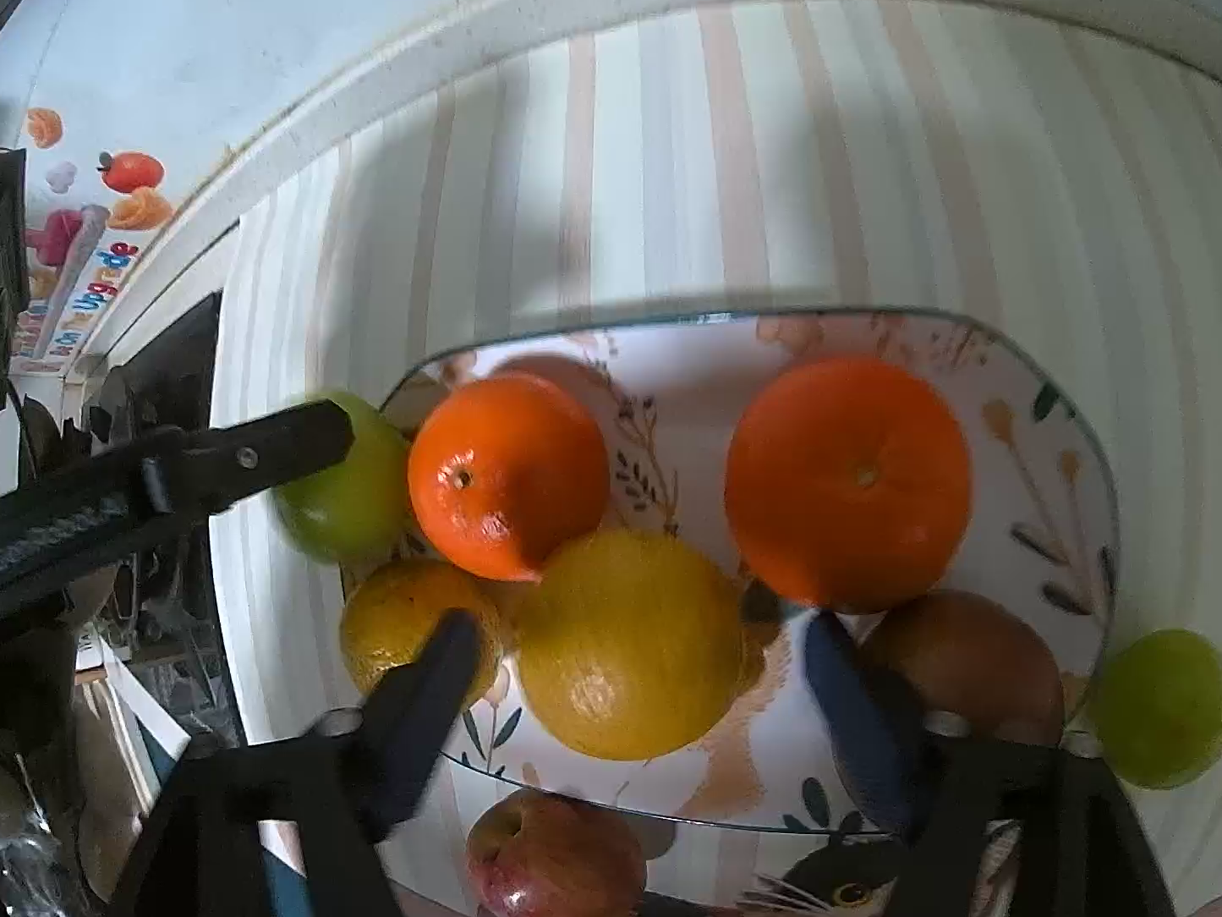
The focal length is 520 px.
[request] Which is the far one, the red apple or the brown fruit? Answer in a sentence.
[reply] Between the red apple and the brown fruit, the greater distance from the camera belongs to the red apple.
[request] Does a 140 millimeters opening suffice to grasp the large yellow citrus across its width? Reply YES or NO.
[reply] YES
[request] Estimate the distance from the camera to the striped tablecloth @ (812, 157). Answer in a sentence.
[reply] The distance between the lens and the striped tablecloth is 157 millimeters.
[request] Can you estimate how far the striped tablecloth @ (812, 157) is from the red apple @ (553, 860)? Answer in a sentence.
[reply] The direct distance between the red apple and the striped tablecloth works out to 261 millimeters.
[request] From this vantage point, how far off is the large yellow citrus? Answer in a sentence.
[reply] Seen from the camera, the large yellow citrus lies at a depth of 110 millimeters.
